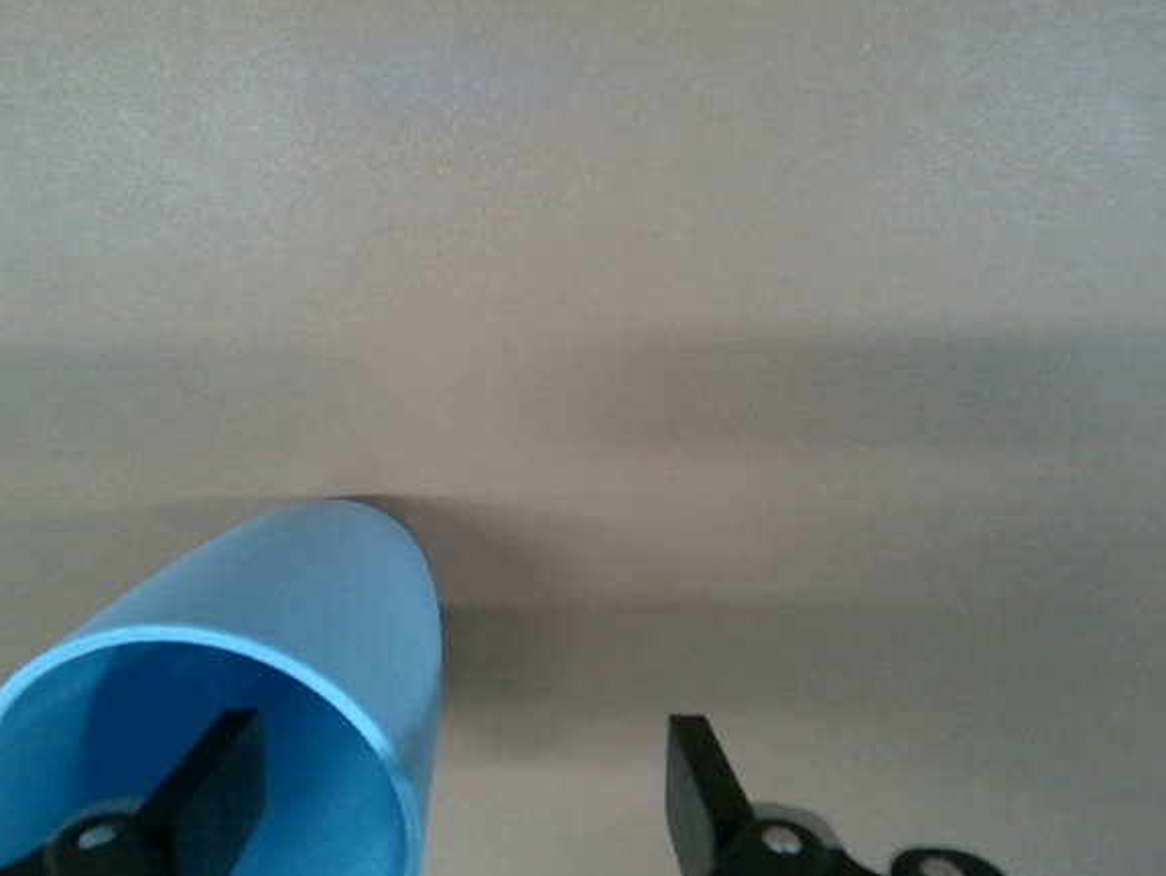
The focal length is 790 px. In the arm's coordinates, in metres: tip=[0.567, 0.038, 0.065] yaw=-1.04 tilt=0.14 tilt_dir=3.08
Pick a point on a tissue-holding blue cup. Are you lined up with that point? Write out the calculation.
Tissue-holding blue cup: pixel (299, 618)
Spot straight below the gripper: (502, 602)
Offset right in the image ≈ -0.027 m
Offset up in the image ≈ 0.037 m (measured in the arm's xy plane; from this camera angle, the point appears below the landing spot)
Image right, in the arm's axes = (cos(yaw), sin(yaw)) = (cos(-1.04), sin(-1.04)) = (0.506, -0.862)
Image up, in the arm's axes = (-sin(yaw), cos(yaw)) = (0.862, 0.506)
Move = offset right × image right + offset up × image up = -0.027 × (0.506, -0.862) + 0.037 × (0.862, 0.506) = (0.018, 0.042) m
New position = tip + move = (0.567, 0.038) + (0.018, 0.042) = (0.585, 0.080) m
Length of the move = √(0.018² + 0.042²) = 0.046 m
Lined up (within 0.02 m)? 0.046 ≥ 0.02, so no
